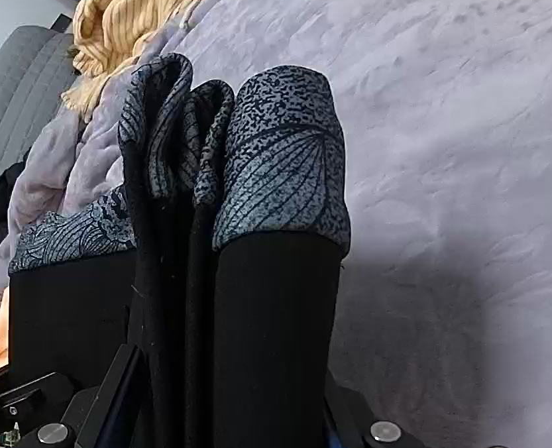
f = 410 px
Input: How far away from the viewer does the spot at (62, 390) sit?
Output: 184 millimeters.
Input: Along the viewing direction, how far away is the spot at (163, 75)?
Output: 111 millimeters.
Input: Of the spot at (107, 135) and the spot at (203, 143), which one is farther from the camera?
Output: The spot at (107, 135).
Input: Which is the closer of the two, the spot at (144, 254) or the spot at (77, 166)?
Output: The spot at (144, 254).
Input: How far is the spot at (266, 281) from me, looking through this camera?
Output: 93 millimeters.
